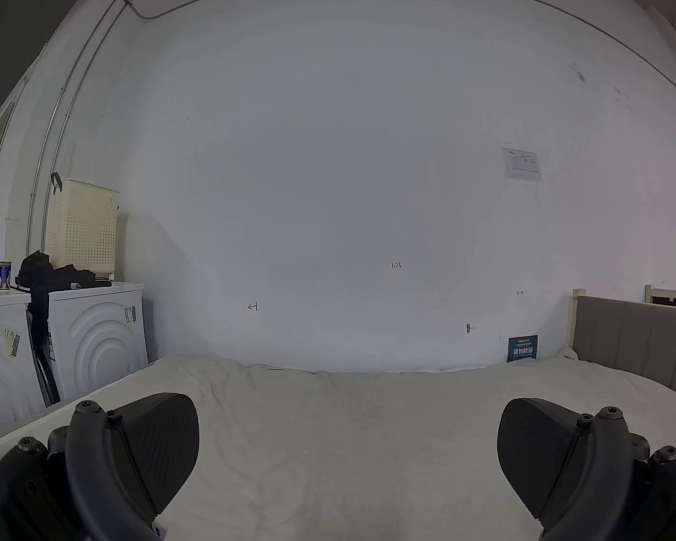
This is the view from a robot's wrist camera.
Please report the distance between the lens and the point at 443,188.
About 111.9cm from the camera.

Is the point at 440,333 less than 50cm out from the lens? True or false?
false

Is the camera more than 62cm away from the point at 444,181? True or false?
true

How distant is the point at 348,113 from the point at 443,188?
Around 57.9cm, point to point.

Tell me the distance from the viewpoint to the point at 238,208.
120.7cm from the camera.

Find the depth of the point at 345,273.
That's 115.9cm.

Tell me how far into the scene the point at 348,113 sits, measured from the camera.
115.0cm from the camera.

Give an estimate of the distance between the point at 440,333 and the point at 444,181.
approx 69.3cm

